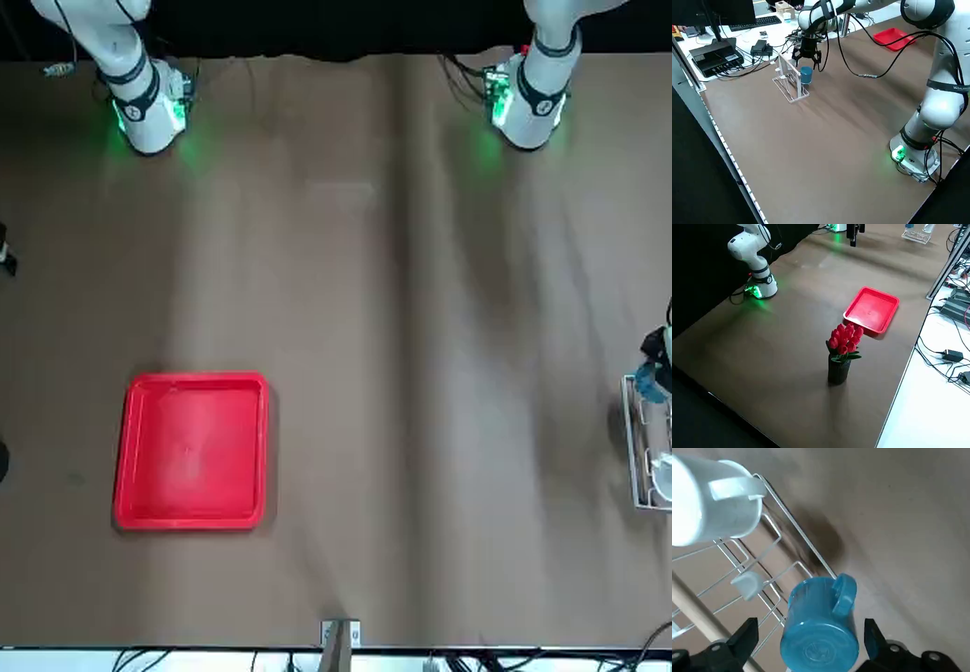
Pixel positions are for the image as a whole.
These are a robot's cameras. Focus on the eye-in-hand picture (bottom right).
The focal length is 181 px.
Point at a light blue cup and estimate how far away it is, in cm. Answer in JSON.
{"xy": [821, 630], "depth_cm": 13.8}
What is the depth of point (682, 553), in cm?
32.3
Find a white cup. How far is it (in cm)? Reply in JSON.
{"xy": [714, 499], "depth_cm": 12.8}
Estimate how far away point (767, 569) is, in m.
0.310
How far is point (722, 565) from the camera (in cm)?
31.7
